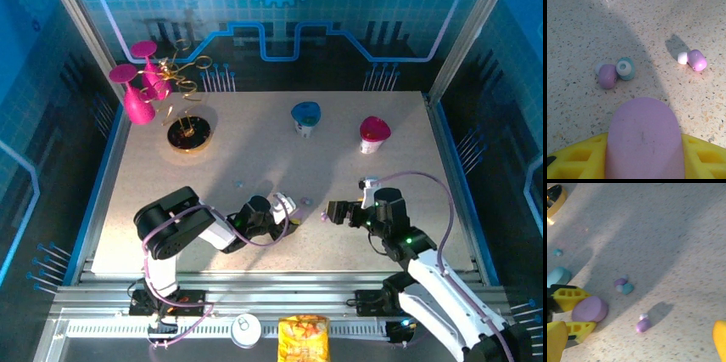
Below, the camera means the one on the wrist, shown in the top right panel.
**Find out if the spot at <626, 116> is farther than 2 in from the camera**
Yes.

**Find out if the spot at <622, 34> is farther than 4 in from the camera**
Yes.

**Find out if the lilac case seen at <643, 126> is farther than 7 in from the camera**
No.

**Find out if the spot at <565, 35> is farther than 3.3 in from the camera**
Yes.

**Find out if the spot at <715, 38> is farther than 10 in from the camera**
No.

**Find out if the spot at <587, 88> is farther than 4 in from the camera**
Yes.

